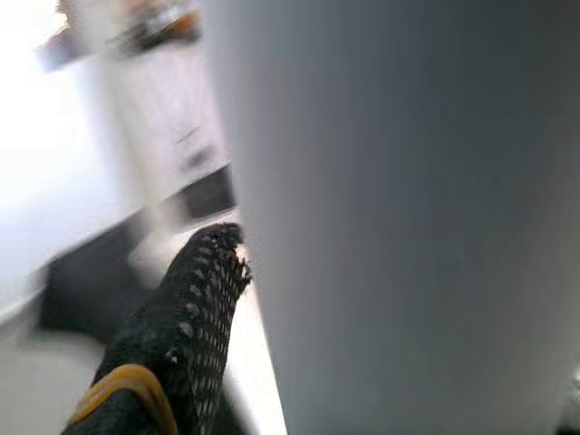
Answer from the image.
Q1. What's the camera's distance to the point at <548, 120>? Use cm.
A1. Estimated at 3.8cm.

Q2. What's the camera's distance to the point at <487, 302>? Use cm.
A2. Estimated at 4.8cm.

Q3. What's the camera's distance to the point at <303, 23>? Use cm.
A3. Estimated at 5.3cm.

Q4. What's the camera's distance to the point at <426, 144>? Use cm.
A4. Estimated at 4.2cm.

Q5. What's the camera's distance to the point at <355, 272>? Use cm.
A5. Estimated at 6.7cm.

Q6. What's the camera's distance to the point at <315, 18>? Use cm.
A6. Estimated at 4.9cm.

